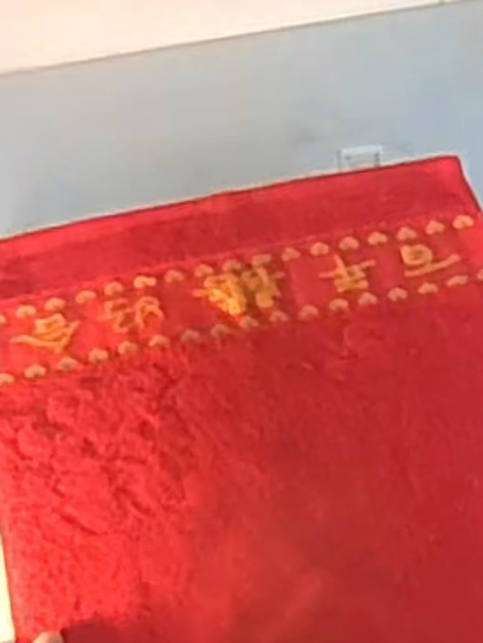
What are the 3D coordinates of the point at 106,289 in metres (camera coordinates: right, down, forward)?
(-0.083, -0.019, 0.670)

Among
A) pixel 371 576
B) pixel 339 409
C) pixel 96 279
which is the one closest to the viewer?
pixel 371 576

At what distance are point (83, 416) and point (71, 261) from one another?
11.4 cm

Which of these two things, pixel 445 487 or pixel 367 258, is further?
pixel 367 258

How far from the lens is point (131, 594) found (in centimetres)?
55.3

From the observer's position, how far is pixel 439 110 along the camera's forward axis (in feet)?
2.46

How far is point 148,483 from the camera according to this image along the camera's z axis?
1.933 feet

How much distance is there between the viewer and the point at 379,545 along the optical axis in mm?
554

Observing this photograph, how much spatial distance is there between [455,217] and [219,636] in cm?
31.5

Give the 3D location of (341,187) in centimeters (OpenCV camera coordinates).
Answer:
(6.6, -8.7, 71.0)

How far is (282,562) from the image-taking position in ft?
1.81

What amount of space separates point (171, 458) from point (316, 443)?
82 millimetres

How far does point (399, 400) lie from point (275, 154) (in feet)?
0.79

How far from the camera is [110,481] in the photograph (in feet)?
1.94

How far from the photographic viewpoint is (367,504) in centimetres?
56.9

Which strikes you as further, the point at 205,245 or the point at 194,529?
the point at 205,245

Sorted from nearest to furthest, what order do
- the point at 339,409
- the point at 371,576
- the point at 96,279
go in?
the point at 371,576, the point at 339,409, the point at 96,279

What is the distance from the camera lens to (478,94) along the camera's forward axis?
743mm

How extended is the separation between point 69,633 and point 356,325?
0.25m

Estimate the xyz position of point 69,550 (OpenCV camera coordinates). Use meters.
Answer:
(-0.094, 0.124, 0.569)

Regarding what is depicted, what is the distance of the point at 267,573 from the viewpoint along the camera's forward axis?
54.9 centimetres

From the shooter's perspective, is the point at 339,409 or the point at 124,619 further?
the point at 339,409

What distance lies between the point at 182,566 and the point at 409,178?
30.7cm
